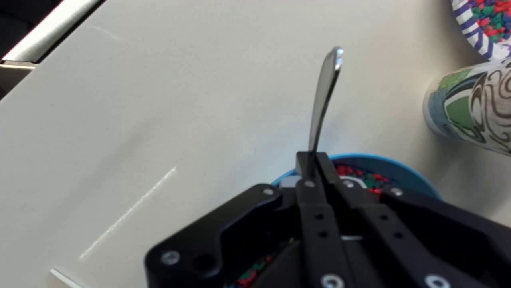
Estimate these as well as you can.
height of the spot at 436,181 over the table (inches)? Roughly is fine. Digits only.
0

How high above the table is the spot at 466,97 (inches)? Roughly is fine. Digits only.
2

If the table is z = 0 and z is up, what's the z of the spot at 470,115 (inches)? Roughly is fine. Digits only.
2

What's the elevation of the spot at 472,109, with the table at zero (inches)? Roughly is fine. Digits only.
2

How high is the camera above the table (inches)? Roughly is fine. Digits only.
9

